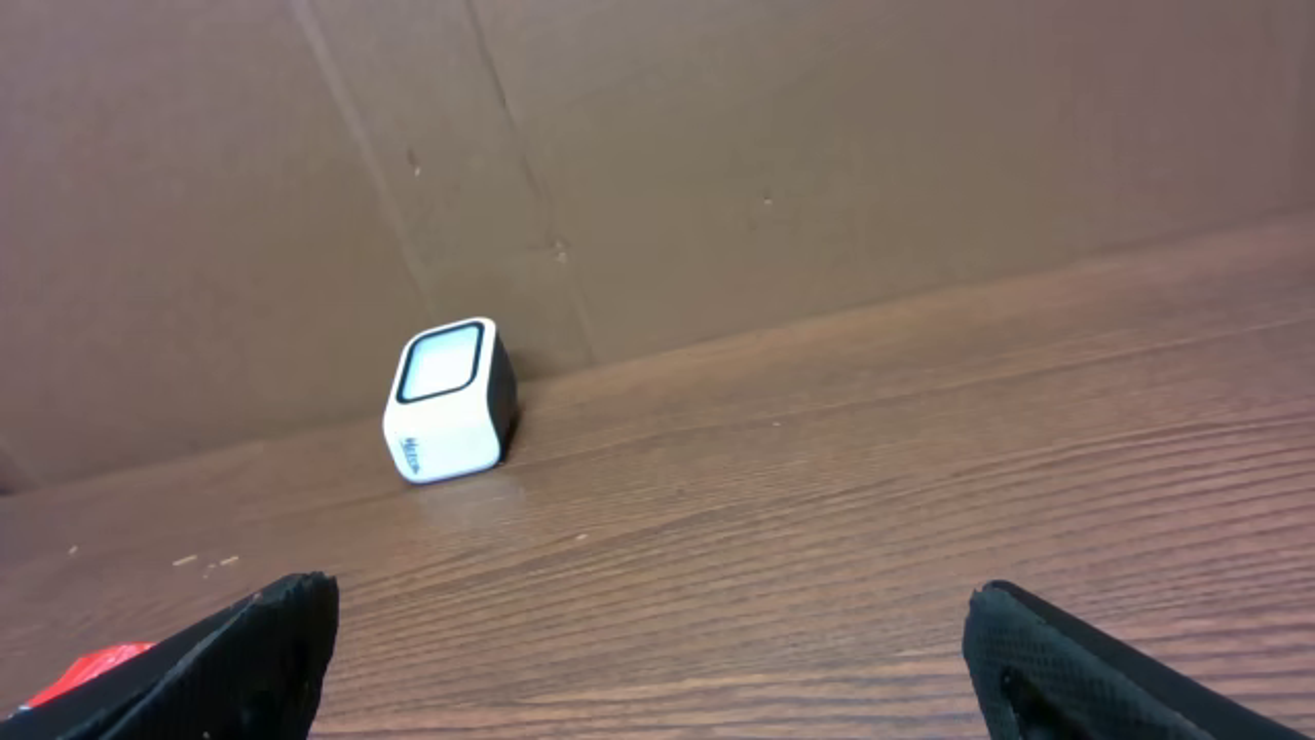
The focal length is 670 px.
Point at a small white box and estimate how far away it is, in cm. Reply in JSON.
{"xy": [448, 414], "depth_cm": 52.2}
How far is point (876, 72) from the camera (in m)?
0.530
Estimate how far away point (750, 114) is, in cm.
55.4
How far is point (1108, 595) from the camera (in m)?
0.288
